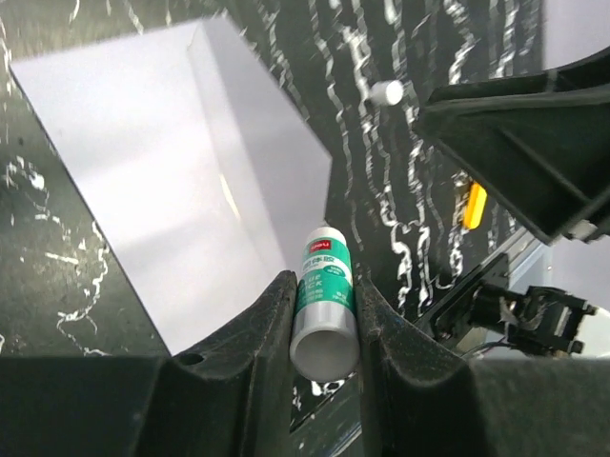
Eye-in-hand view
### Tell me how far into the scene the spot at (x=431, y=244) sits, measured from the camera. Roughly is fine.
About 19 inches.

### What's the z-distance of the spot at (x=72, y=278) from the camera? Roughly is fine.
The spot at (x=72, y=278) sits about 10 inches away.

### Estimate the distance from the camera to the spot at (x=62, y=351). Roughly is fine.
The spot at (x=62, y=351) sits about 10 inches away.

